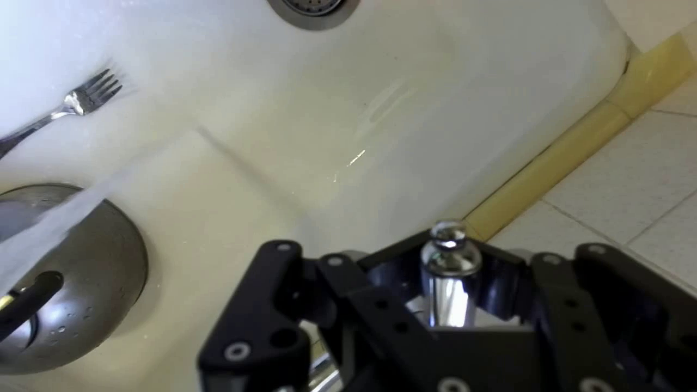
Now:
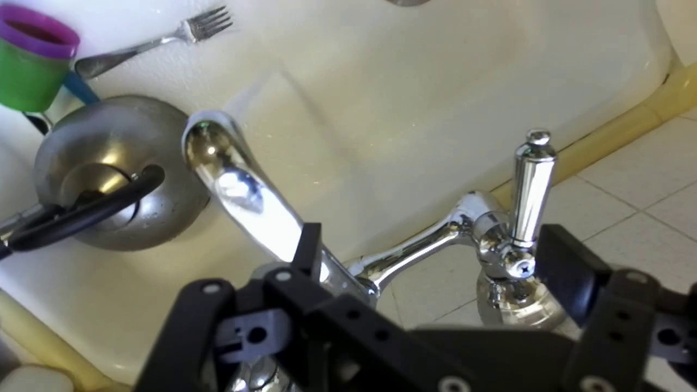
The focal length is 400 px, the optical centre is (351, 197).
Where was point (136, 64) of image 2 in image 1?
[31, 147]
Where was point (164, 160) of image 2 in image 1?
[66, 260]
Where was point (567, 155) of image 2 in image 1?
[527, 176]
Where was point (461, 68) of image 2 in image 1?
[398, 87]
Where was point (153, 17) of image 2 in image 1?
[34, 94]
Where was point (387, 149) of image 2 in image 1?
[334, 190]
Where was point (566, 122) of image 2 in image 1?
[520, 136]
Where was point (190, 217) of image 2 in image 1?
[116, 313]
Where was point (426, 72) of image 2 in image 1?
[359, 98]
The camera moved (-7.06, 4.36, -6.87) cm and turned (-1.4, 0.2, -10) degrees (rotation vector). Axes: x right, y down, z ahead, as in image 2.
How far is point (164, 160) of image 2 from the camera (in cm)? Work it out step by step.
Match in image 1: (66, 260)
Lens distortion: small
Corrected for the turn = (66, 260) rotated by (1.4, -0.2, 10) degrees = (59, 200)
Shift in x = 59 - 164 = -105 px
Pixels from centre = 59 - 351 = -292 px
Depth = (focal length × move right - pixels from centre × move ahead) / shift = (400 × (-7.06) - (-292) × (-6.87)) / (-105) = (-2824 - 2006.04) / (-105) = -4830.04 / (-105) = 46.0 cm
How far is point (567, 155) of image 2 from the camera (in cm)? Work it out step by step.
Match in image 1: (527, 176)
Lens distortion: small
Corrected for the turn = (527, 176) rotated by (1.4, -0.2, 10) degrees = (527, 197)
Shift in y = 197 - 155 = 42 px
Pixels from centre = 197 - 197 = 0 px
Depth = (focal length × move down - pixels from centre × move ahead) / shift = (400 × 4.36 - 0 × (-6.87)) / 42 = (1744 - 0) / 42 = 1744 / 42 = 41.5 cm
